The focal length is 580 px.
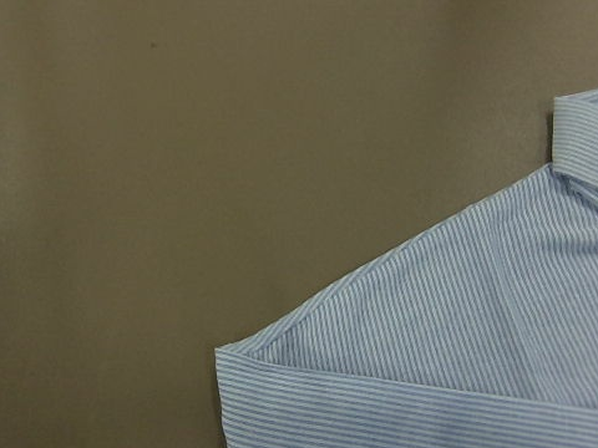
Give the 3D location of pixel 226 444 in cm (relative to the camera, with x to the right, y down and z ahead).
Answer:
(-3.2, 9.6, 25.3)

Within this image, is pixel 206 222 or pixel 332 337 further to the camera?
pixel 206 222

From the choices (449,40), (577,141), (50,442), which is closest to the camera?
(50,442)

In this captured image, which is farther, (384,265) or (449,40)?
(449,40)

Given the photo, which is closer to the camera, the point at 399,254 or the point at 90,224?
the point at 399,254

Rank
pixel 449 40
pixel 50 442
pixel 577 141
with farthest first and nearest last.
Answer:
1. pixel 449 40
2. pixel 577 141
3. pixel 50 442

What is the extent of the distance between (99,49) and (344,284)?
0.210 metres

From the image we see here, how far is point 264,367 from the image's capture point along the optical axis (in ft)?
0.860

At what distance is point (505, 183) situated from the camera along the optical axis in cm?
28.8

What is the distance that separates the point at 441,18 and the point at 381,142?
8.9 centimetres

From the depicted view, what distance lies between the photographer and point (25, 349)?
280mm

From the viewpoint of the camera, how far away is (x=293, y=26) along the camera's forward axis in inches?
13.44

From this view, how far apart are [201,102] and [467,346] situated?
0.192m

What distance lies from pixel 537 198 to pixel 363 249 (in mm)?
88

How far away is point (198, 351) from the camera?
270 mm

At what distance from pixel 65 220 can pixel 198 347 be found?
10.3cm

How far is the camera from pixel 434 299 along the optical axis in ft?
0.879

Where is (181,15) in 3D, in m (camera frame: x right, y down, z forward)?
(-0.072, -0.128, 0.354)

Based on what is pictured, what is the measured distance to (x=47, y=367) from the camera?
27.5 centimetres

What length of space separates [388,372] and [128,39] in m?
0.247

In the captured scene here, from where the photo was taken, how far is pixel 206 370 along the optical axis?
0.267 m

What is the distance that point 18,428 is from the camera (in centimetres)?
26.5

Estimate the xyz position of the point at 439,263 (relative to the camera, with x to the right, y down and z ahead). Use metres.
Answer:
(0.066, 0.019, 0.274)
